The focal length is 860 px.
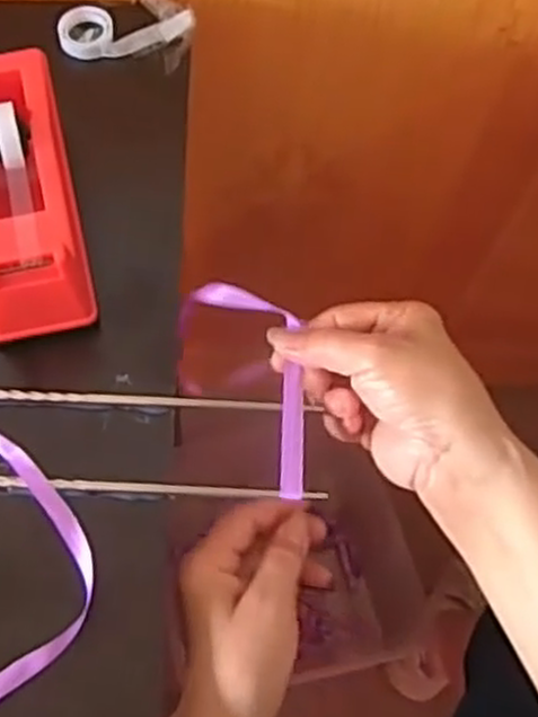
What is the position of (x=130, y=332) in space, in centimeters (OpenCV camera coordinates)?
(-8.0, -1.5, 48.3)

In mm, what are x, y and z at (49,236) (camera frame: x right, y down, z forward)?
(-112, -62, 425)

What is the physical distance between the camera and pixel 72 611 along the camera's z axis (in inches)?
16.21

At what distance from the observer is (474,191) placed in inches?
34.21

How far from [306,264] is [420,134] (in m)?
0.201

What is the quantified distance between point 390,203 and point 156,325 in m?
0.459

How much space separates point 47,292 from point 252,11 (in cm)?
32.2

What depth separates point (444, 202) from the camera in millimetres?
887

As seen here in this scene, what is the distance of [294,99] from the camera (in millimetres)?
743

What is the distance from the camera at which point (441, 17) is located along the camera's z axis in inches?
26.05

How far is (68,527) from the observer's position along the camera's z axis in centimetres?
41.8

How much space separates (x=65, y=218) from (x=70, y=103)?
14.8 centimetres

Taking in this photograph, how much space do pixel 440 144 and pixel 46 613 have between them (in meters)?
0.576

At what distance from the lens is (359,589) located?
121.3 centimetres

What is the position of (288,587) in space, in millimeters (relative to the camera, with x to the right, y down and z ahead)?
(8, 116, 443)

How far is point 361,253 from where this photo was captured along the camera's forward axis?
954 millimetres

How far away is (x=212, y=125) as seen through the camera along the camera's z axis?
742mm
